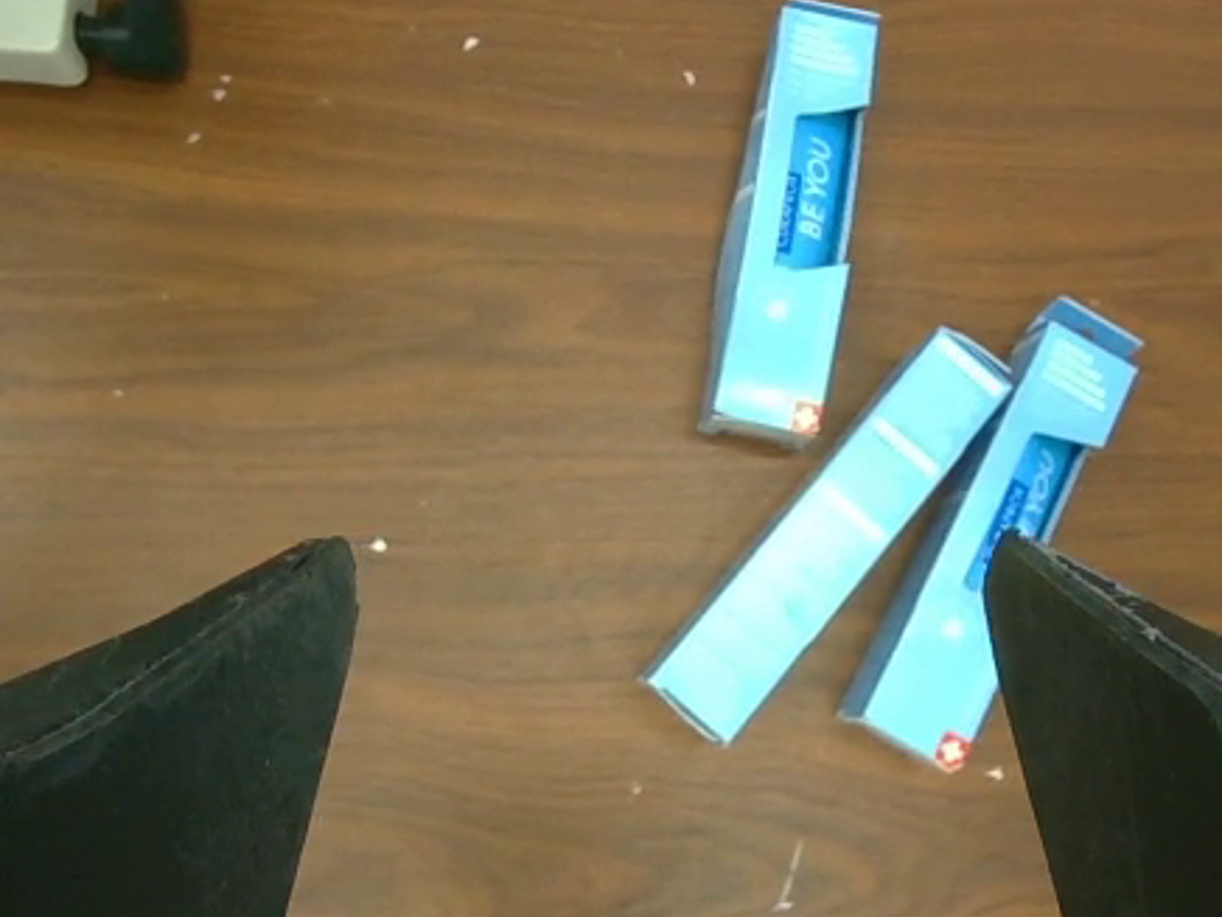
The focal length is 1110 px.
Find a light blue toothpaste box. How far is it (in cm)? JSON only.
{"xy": [783, 265], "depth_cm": 38.9}
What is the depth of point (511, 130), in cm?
41.8
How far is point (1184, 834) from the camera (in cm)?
9.2
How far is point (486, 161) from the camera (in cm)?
41.4
